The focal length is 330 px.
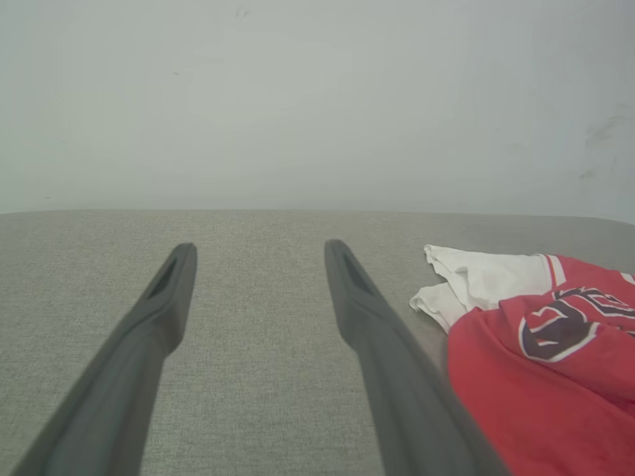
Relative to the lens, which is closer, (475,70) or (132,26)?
(132,26)

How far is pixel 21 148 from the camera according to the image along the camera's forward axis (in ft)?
1.61

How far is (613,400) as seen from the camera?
7.57 inches

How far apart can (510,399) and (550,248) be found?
0.983 feet

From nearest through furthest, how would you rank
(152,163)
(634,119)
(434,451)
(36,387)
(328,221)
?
(434,451), (36,387), (328,221), (152,163), (634,119)

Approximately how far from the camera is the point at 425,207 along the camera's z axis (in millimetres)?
705

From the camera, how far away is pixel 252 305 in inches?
11.18

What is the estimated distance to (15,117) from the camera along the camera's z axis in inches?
18.32

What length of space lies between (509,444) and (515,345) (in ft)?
0.18

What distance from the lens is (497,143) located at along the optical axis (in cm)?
66.0

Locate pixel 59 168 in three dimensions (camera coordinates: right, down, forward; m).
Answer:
(-0.461, -0.125, 0.521)

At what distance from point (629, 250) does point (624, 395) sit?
1.267 ft

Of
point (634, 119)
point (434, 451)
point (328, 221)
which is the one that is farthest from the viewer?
point (634, 119)

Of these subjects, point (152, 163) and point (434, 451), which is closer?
point (434, 451)

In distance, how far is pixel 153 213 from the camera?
41.7 centimetres

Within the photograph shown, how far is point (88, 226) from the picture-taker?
0.37 m

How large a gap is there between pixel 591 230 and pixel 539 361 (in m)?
0.42

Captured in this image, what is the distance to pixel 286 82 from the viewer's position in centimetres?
52.6

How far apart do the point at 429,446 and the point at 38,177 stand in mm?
716

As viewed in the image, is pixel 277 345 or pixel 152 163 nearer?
pixel 277 345

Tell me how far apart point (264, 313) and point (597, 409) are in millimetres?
219

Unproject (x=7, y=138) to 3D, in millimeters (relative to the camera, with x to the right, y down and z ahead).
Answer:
(-530, -171, 479)

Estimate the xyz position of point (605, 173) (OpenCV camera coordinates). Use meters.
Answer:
(0.614, -0.139, 0.747)
